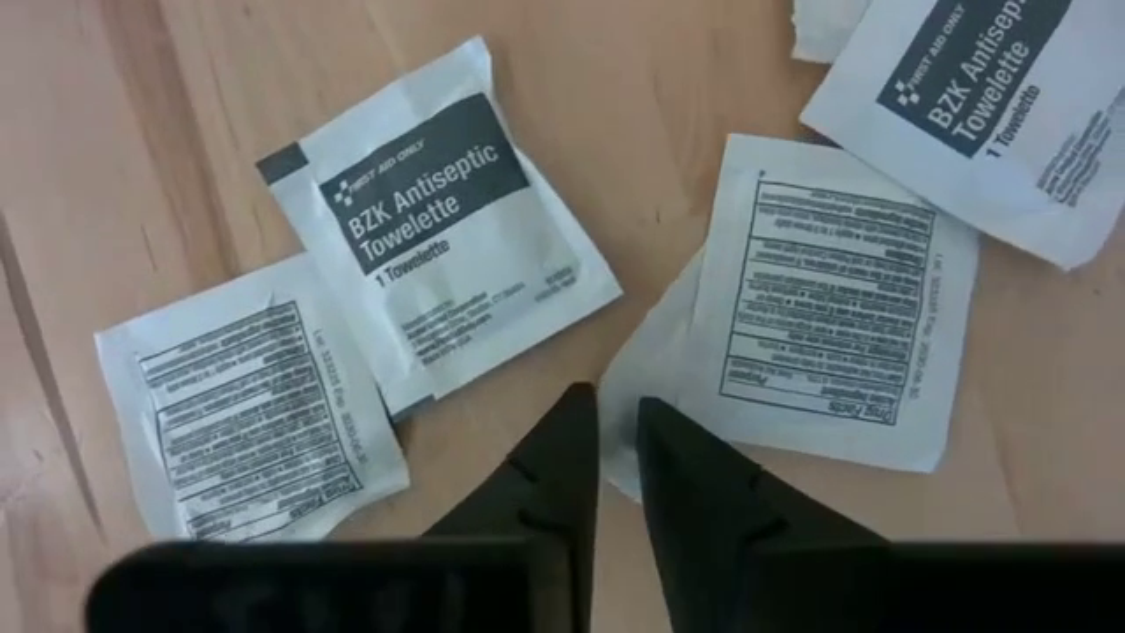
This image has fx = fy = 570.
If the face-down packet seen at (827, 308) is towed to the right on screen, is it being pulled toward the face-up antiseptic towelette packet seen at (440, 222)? no
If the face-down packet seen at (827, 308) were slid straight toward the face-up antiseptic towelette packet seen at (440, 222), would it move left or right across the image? left
